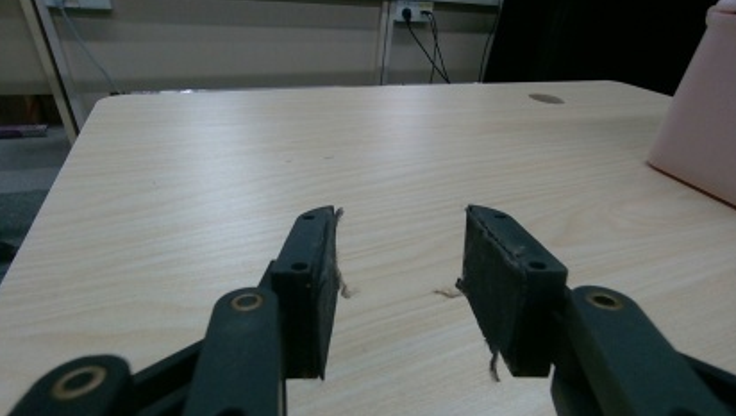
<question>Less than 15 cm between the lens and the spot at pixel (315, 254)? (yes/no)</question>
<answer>yes</answer>
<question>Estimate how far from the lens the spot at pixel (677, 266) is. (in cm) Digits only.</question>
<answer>22.4</answer>
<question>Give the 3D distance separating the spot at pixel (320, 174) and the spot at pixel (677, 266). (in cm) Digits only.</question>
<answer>23.1</answer>
